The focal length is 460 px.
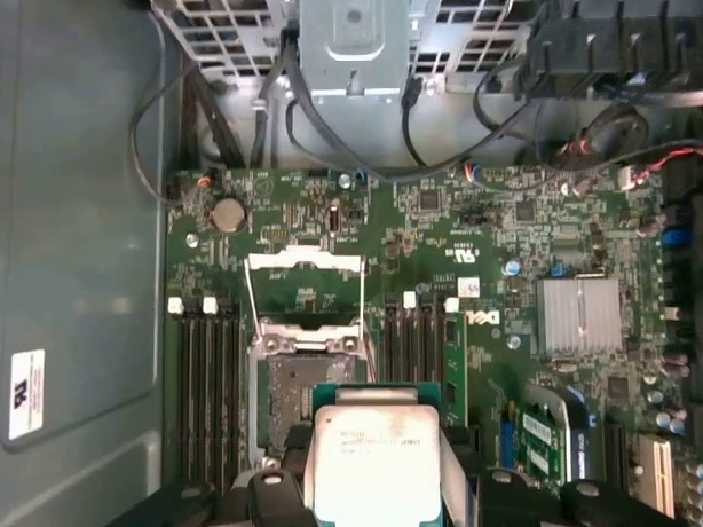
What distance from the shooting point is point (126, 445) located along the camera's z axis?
0.769 feet

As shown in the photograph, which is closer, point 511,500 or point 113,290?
point 511,500

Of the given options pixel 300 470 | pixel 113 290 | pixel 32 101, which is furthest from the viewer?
pixel 113 290

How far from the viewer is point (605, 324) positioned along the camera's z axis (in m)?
0.260

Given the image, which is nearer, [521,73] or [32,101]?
[32,101]

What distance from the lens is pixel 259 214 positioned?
11.05 inches

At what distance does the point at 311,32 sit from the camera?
0.203m

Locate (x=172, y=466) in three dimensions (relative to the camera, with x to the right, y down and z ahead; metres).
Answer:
(-0.107, 0.122, 0.268)

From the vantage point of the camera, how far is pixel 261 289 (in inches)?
10.88

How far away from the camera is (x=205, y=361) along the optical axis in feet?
0.893

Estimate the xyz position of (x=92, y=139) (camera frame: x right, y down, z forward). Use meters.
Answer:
(-0.120, -0.058, 0.209)

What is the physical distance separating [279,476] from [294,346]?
159 millimetres

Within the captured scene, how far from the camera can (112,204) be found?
226mm

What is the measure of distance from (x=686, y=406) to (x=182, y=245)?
0.313 metres

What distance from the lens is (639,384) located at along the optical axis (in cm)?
26.7

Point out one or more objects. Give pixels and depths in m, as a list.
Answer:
- silver heatsink (579, 314): 0.261 m
- cpu cover (308, 258): 0.230 m

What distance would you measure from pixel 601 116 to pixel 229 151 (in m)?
0.227

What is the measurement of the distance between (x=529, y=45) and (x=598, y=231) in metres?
0.119
